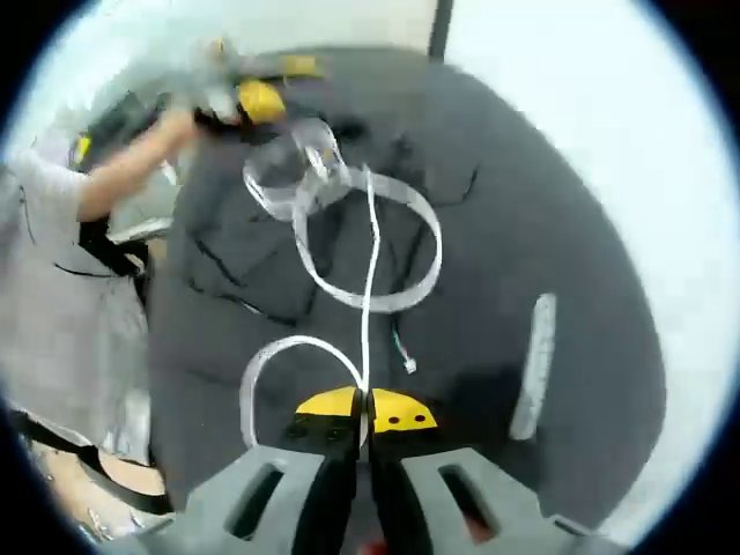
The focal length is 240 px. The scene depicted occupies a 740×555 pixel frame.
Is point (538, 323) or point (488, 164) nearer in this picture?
point (538, 323)

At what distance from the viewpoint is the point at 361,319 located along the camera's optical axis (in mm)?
194

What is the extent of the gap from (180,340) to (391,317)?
18.8cm

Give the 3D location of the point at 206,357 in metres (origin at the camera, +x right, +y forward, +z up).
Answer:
(-0.134, 0.160, -0.064)

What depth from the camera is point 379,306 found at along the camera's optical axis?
0.655ft

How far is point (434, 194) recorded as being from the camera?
27.2 cm

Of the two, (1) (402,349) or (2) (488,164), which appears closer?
(1) (402,349)

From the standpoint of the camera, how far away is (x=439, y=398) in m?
0.169

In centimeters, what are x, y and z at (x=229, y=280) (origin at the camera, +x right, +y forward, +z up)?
(-12.8, 19.6, 0.0)

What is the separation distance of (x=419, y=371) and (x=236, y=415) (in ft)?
0.482

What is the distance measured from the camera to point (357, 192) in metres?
0.263

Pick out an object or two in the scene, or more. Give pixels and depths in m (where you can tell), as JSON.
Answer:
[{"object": "grey rack strip", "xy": [534, 364], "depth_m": 0.182}, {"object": "black table", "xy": [486, 209], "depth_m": 0.273}, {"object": "white wire", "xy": [370, 273]}]

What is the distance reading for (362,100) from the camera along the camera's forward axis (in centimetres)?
40.4

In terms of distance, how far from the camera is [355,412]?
9.3cm

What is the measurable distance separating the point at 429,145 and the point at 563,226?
0.250m

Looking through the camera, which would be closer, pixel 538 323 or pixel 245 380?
pixel 245 380

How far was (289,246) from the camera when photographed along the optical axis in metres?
0.220

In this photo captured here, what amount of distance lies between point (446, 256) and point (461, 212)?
0.072 metres
